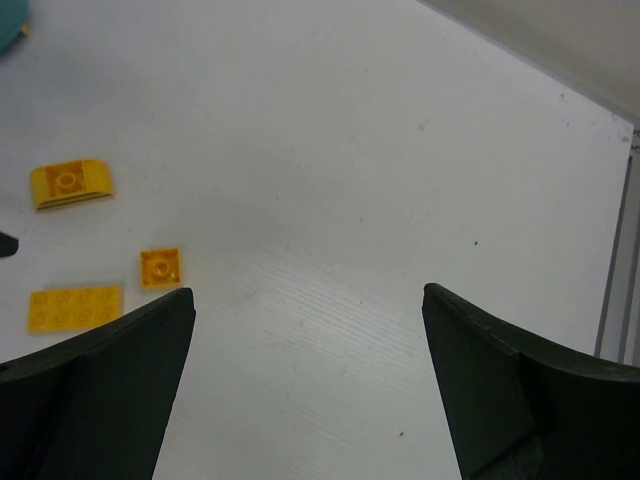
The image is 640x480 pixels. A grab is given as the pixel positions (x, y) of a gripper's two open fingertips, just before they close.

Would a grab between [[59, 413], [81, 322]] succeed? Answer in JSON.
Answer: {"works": false, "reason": "finger_hits_object"}

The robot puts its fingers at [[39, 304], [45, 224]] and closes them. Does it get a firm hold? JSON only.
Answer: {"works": false, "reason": "finger_hits_object"}

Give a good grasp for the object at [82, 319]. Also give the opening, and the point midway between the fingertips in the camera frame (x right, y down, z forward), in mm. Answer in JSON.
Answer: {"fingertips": [[80, 345], [84, 279]], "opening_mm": 54, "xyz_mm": [-195, 56, 319]}

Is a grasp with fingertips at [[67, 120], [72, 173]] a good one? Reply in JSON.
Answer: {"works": false, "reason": "finger_hits_object"}

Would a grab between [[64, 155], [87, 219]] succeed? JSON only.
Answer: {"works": true}

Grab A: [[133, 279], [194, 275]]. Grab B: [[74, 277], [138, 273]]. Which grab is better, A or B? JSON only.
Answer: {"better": "A", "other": "misses"}

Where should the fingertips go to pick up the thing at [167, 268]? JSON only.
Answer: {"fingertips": [[130, 276], [196, 267]]}

